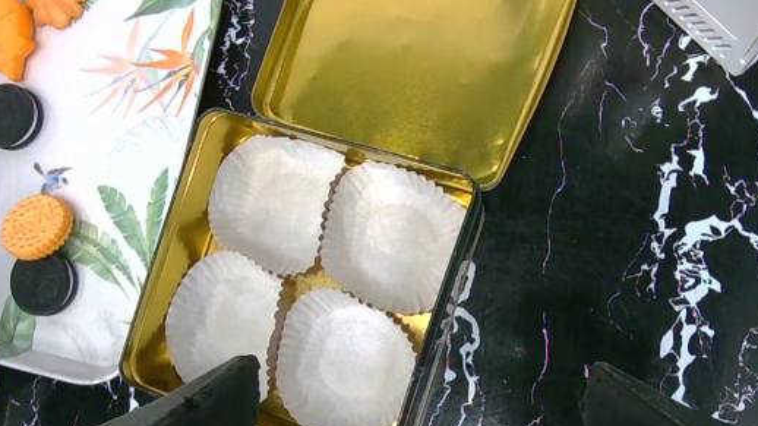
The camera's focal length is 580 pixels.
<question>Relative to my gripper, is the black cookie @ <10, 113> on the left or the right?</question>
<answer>left</answer>
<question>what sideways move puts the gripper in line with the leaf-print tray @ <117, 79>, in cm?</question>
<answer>left by 21.0 cm</answer>
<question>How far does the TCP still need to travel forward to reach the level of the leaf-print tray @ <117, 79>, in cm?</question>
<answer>around 29.3 cm</answer>
